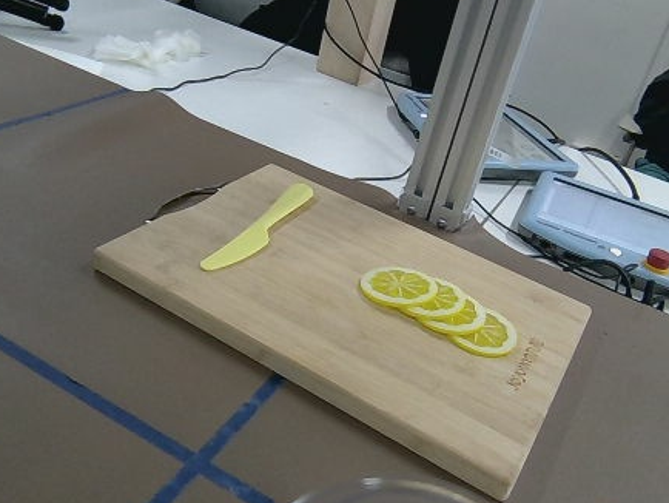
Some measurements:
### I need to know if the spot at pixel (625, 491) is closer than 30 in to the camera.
Yes.

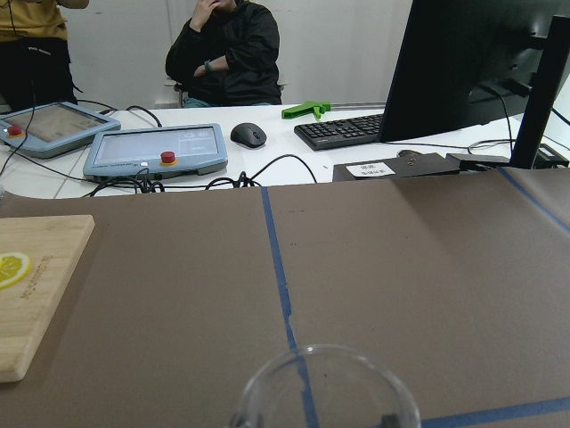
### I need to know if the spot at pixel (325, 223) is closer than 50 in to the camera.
Yes.

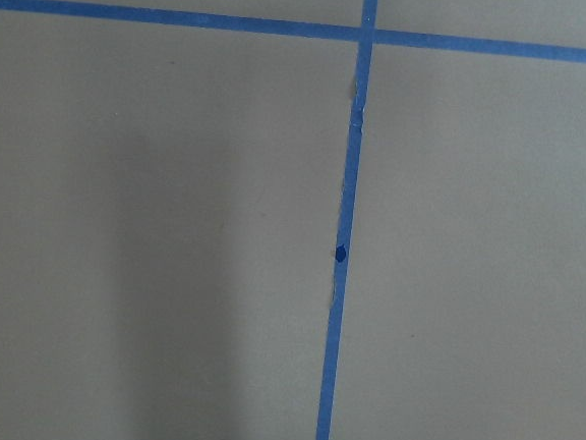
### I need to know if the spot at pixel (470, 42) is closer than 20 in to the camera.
Yes.

